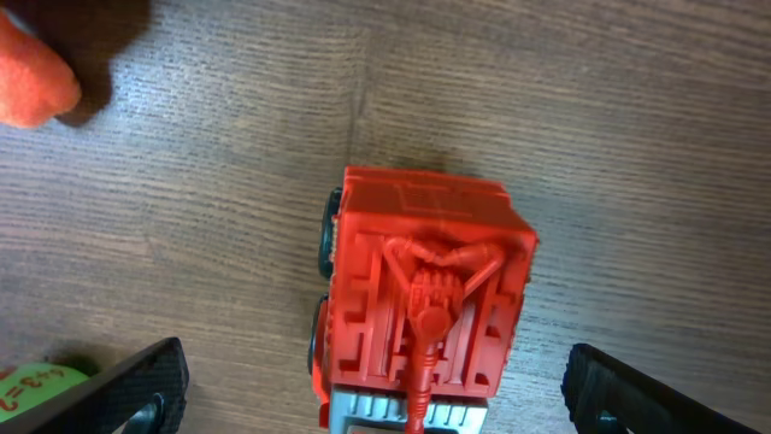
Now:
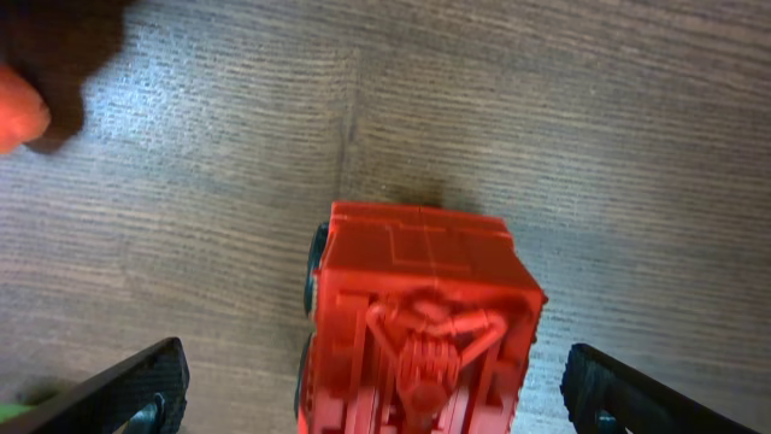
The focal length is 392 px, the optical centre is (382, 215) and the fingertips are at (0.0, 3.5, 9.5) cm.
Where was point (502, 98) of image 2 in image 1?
[501, 74]
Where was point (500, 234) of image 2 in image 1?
[498, 194]
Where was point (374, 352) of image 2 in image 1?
[388, 284]
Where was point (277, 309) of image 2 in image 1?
[290, 274]
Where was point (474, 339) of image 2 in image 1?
[475, 271]
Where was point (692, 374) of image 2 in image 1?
[676, 337]
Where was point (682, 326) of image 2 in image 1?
[668, 291]
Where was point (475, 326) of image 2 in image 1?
[477, 257]
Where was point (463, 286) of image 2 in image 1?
[466, 227]
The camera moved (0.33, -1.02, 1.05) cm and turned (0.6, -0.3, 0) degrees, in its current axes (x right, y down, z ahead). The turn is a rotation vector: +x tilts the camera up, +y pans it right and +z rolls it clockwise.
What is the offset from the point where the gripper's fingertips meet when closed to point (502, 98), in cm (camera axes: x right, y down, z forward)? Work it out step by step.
In image 1: (501, 74)
Lens distortion: small
With the camera's turn undone = (501, 74) rotated by (-0.6, 0.3, 0) degrees = (503, 78)
Disparity in y = 78 - 98 = -20 px
Pixels from centre = 78 - 215 = -137 px
Depth = (focal length · move down - pixels from centre · move ahead) / disparity = (392 · (-1.02) - (-137) · 1.05) / (-20) = (-399.84 - (-143.85)) / (-20) = -255.99 / (-20) = 12.8 cm
Right of the camera = (x - centre x) · depth / focal length = (502 - 382) · 12.8 / 392 = 3.9 cm
Down from the camera = (y - centre y) · depth / focal length = (98 - 215) · 12.8 / 392 = -3.8 cm
From the fingertips = (right, down, depth) - fingertips = (3.9, -3.8, 12.8) - (0.0, 3.5, 9.5) = (3.9, -7.3, 3.3) cm
If I closed now, would that point be between the fingertips? no
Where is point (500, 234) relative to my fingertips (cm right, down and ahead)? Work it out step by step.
In image 1: (498, 194)
Lens distortion: small
With the camera's turn undone = (498, 194) rotated by (-0.6, 0.3, 0) degrees = (500, 198)
Disparity in y = 198 - 234 = -36 px
Pixels from centre = 198 - 215 = -17 px
Depth = (focal length · move down - pixels from centre · move ahead) / disparity = (392 · (-1.02) - (-17) · 1.05) / (-36) = (-399.84 - (-17.85)) / (-36) = -381.99 / (-36) = 10.6 cm
Right of the camera = (x - centre x) · depth / focal length = (500 - 382) · 10.6 / 392 = 3.2 cm
Down from the camera = (y - centre y) · depth / focal length = (234 - 215) · 10.6 / 392 = 0.5 cm
From the fingertips = (right, down, depth) - fingertips = (3.2, 0.5, 10.6) - (0.0, 3.5, 9.5) = (3.2, -3.0, 1.1) cm
If I closed now, would that point be between the fingertips? no
